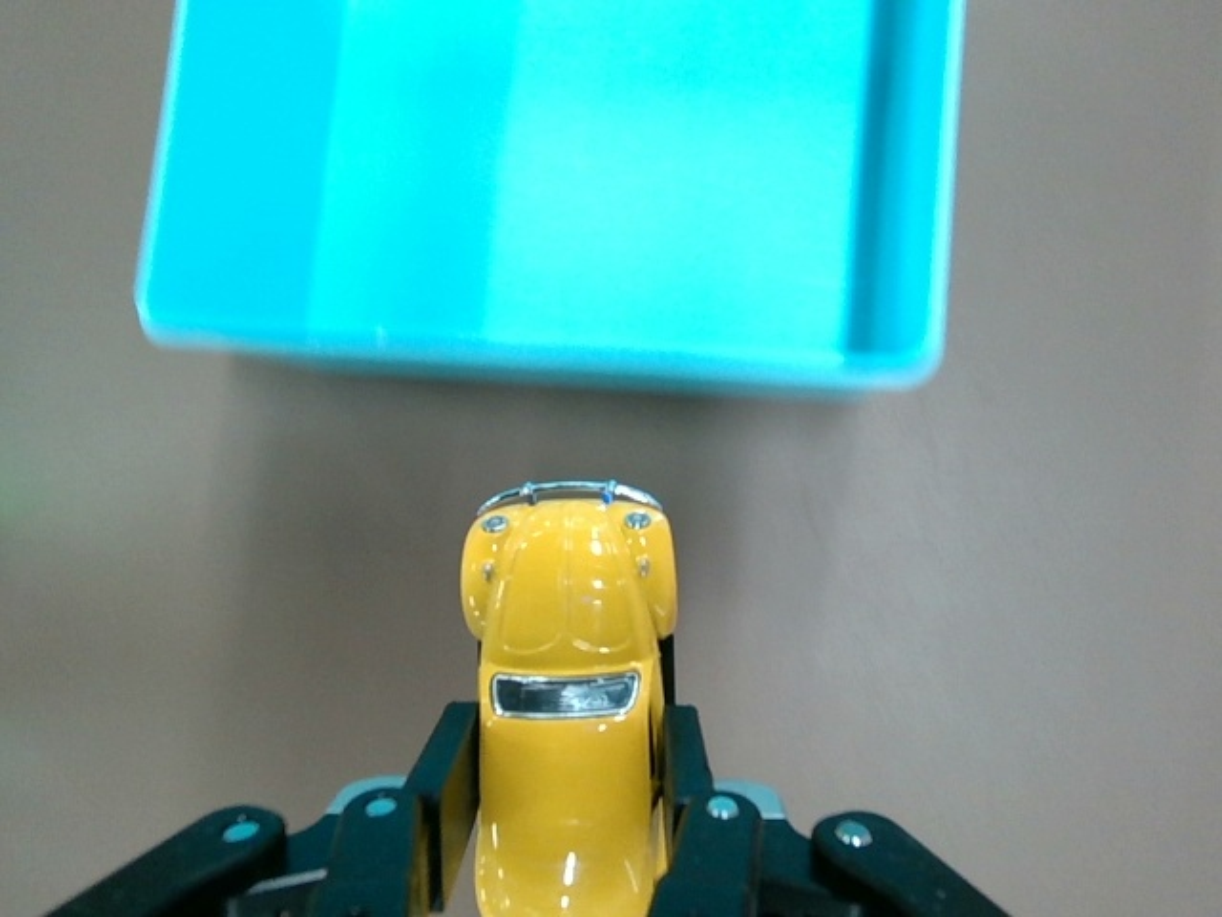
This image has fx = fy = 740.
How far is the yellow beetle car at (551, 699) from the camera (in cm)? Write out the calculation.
Real size ≈ 3.9 cm
Edge pixels: (480, 699), (665, 699)
Size in the image = 665 − 480 = 185 px
Depth = focal length × real size ÷ size in the image = 740 × 3.9 ÷ 185 = 15.6 cm
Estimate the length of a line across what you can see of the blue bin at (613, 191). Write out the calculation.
Real size ≈ 32.2 cm
Edge pixels: (151, 195), (951, 195)
Size in the image = 951 − 151 = 800 px
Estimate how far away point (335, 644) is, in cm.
39.3
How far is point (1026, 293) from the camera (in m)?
0.338
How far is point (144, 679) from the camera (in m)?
0.415
